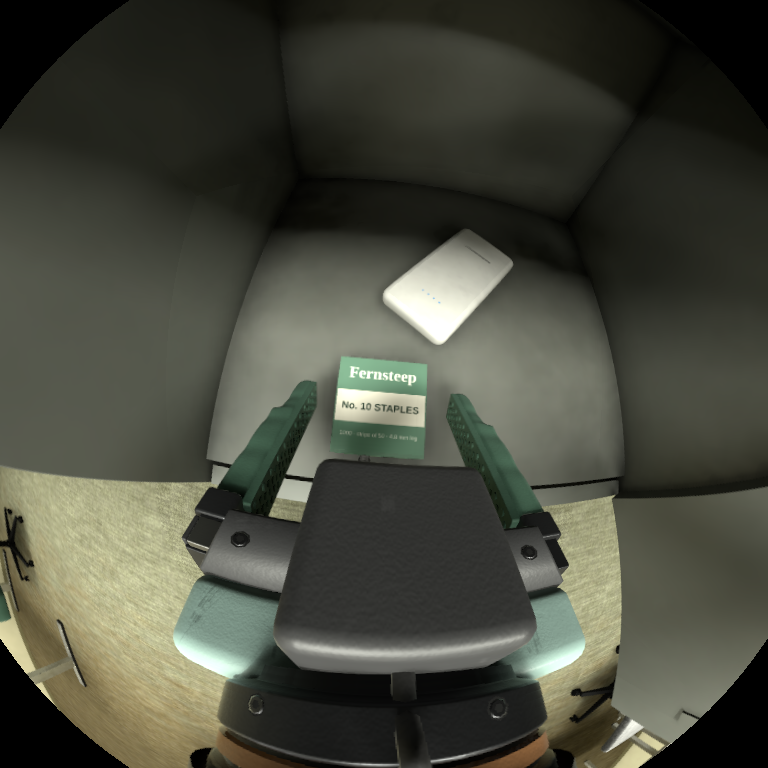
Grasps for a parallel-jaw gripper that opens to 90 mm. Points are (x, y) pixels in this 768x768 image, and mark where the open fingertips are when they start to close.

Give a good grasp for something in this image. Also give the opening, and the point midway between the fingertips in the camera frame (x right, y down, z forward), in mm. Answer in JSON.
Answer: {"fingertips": [[322, 403], [437, 414]], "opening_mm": 88, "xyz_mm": [-3, 19, 207]}

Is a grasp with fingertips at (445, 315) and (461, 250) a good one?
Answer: No

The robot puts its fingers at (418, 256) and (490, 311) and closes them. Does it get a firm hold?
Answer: Yes

